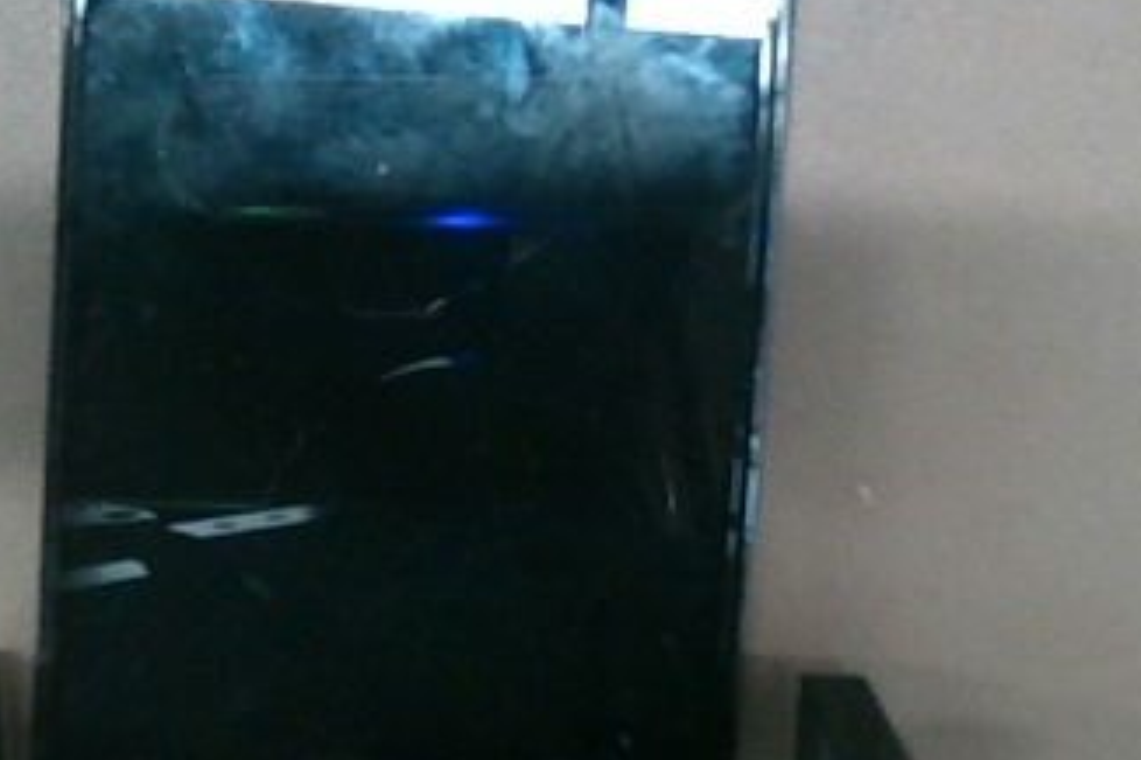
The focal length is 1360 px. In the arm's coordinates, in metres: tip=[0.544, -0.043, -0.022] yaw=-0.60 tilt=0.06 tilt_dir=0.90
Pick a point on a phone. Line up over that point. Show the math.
Phone: pixel (414, 488)
Spot straight below the gripper: (413, 705)
Offset right in the image ≈ 0.002 m
Offset up in the image ≈ 0.034 m
Image right, in the arm's axes = (cos(yaw), sin(yaw)) = (cos(-0.60), sin(-0.60)) = (0.825, -0.565)
Image up, in the arm's axes = (-sin(yaw), cos(yaw)) = (0.565, 0.825)
Move = offset right · image right + offset up · image up = 0.002 · (0.825, -0.565) + 0.034 · (0.565, 0.825) = (0.021, 0.027) m
New position = tip + move = (0.544, -0.043) + (0.021, 0.027) = (0.565, -0.016) m
Length of the move = √(0.021² + 0.027²) = 0.034 m
Lined up to begin with (within 0.02 m)? 0.034 ≥ 0.02, so no
